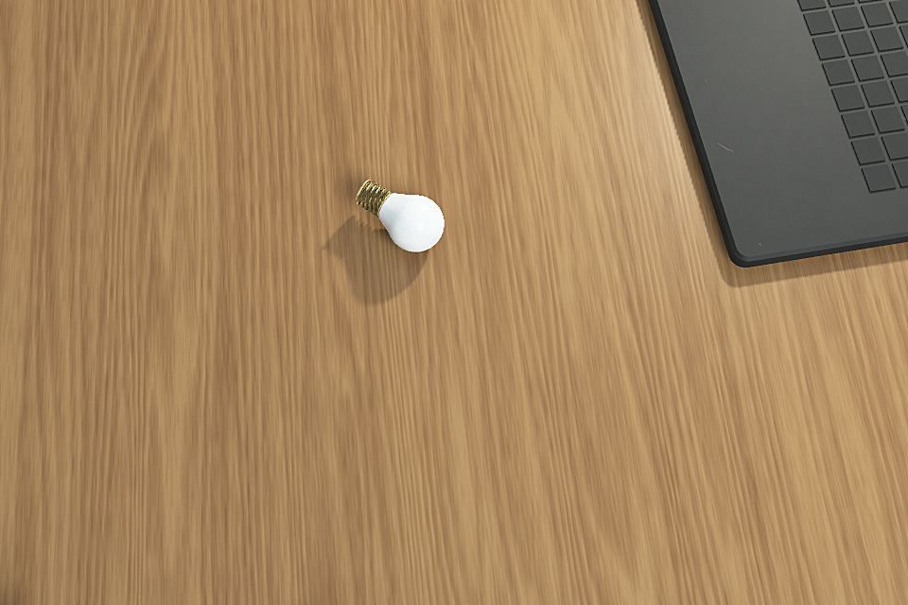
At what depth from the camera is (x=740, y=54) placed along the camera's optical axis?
0.77 metres

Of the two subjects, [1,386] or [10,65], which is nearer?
[1,386]

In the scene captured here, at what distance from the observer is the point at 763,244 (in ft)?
2.36

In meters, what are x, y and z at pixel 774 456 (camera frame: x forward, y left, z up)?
(0.677, -0.172, -0.083)

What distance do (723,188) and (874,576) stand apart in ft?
0.76

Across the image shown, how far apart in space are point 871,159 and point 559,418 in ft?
0.81

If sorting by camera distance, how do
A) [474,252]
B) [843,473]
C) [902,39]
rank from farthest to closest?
[902,39], [474,252], [843,473]

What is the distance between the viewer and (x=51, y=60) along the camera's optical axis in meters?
0.77

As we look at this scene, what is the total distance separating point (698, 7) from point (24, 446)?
1.568 feet

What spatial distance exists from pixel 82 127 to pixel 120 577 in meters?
0.27

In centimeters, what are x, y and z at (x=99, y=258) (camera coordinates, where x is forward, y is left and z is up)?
(71.5, 20.1, 2.5)

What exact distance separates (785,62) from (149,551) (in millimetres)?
470

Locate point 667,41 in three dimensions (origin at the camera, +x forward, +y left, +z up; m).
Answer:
(0.779, -0.132, 0.162)

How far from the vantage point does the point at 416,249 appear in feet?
2.32

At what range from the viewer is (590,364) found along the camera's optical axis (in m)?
0.70

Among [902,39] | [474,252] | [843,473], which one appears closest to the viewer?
[843,473]

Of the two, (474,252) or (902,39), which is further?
(902,39)

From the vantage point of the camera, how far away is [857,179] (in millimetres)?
739

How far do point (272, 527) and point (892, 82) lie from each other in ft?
1.49

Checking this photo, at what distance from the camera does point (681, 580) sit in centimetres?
64.7

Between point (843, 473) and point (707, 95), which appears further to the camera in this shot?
point (707, 95)

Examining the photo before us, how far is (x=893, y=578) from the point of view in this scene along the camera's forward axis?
651 mm

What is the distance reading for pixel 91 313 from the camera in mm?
701
